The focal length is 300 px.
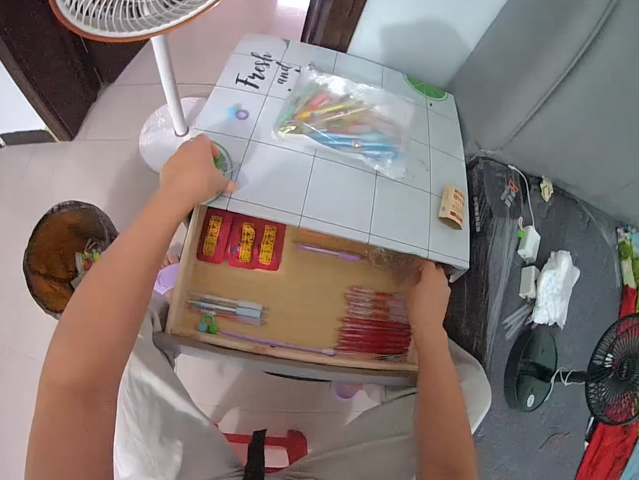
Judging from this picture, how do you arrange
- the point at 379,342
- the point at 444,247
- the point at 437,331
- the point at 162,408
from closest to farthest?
the point at 162,408, the point at 437,331, the point at 444,247, the point at 379,342

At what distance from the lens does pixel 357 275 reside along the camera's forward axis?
20.98 inches

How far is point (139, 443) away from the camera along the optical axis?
260 millimetres

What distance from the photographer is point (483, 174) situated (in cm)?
52.3

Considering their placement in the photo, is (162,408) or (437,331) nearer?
(162,408)

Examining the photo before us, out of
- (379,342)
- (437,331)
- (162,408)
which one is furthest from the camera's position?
(379,342)

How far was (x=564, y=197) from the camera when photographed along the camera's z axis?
574 millimetres

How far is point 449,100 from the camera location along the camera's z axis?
0.561 m

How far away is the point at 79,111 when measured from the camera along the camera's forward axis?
79.0 cm

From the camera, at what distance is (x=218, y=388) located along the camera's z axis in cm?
69.3

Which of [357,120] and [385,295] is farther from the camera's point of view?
[385,295]

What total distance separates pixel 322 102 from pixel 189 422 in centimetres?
53.4

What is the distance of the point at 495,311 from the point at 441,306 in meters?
0.142

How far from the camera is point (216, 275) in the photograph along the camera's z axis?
0.474 metres

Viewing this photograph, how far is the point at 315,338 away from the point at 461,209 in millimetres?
333

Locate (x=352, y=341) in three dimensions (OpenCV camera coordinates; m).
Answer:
(0.059, 0.174, 0.496)

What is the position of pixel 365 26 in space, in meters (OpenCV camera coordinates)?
(0.108, -0.450, 0.508)

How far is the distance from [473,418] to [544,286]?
0.269m

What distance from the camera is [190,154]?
12.11 inches

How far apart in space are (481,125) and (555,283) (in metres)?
0.355

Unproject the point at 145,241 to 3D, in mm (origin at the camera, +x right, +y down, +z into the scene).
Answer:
(-161, 1, 243)

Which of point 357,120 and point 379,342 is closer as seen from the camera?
point 357,120

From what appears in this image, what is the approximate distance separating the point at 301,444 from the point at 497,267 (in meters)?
0.631
